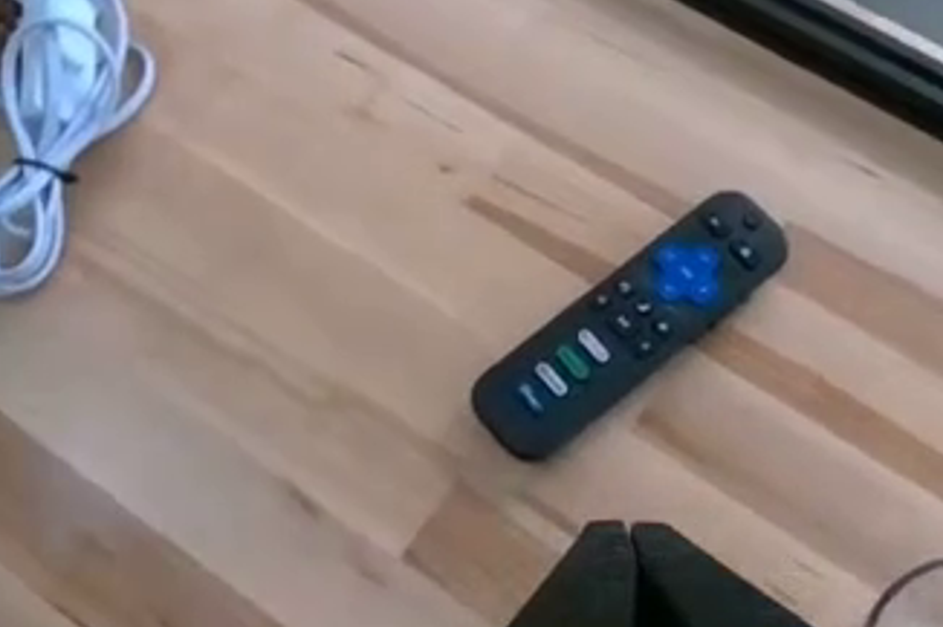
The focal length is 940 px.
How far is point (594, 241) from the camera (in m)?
0.395
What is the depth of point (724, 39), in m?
0.425
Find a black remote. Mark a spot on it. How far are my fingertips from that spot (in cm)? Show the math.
Where the fingertips would meet: at (639, 560), depth ≈ 10.9 cm
Black remote: at (663, 299), depth ≈ 36.3 cm
Forward = object depth − fingertip depth = 36.3 − 10.9 = 25.4 cm
Right of the fingertips ≈ 3.4 cm
Down from the fingertips ≈ -5.8 cm
Straight-line distance = √(forward² + right² + down²) = √(25.4² + 3.4² + (-5.8)²) = 26.3 cm
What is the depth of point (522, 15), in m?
0.431
